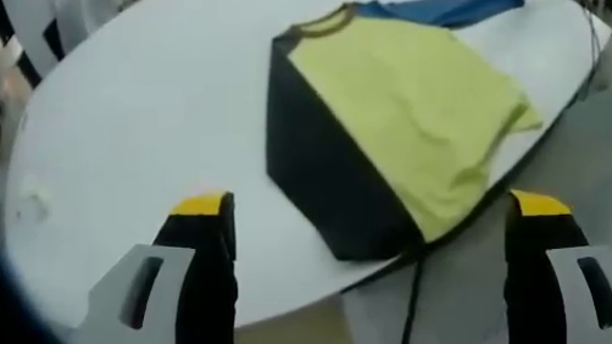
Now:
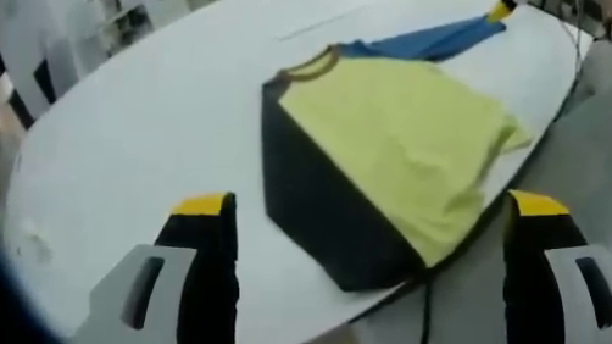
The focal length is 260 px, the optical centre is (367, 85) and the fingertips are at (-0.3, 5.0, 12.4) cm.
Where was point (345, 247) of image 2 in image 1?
[345, 213]
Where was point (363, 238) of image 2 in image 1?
[364, 205]
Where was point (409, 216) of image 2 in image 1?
[413, 188]
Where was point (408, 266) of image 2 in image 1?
[408, 237]
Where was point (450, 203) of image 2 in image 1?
[456, 177]
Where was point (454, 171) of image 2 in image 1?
[463, 145]
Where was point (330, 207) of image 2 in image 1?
[334, 171]
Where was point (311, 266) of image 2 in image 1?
[309, 231]
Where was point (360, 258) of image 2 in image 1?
[358, 227]
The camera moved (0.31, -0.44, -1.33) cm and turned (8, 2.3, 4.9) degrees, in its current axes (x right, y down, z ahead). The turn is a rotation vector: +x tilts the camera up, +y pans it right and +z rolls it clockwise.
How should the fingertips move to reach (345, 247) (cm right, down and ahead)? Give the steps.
In image 1: (345, 213)
Lens distortion: too large to triangulate
Depth: about 24.0 cm
Right of the camera: about -2.3 cm
Down from the camera: about 17.3 cm
Offset = (right, down, depth) - fingertips = (-2.3, 17.3, 24.0) - (-0.3, 5.0, 12.4) = (-2.0, 12.3, 11.6) cm
Is that point where the fingertips would close? no
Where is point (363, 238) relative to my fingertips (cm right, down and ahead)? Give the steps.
In image 1: (364, 205)
Lens distortion: too large to triangulate
Depth: about 24.3 cm
Right of the camera: about -0.4 cm
Down from the camera: about 16.3 cm
Offset = (right, down, depth) - fingertips = (-0.4, 16.3, 24.3) - (-0.3, 5.0, 12.4) = (-0.1, 11.3, 11.9) cm
Is that point where the fingertips would close? no
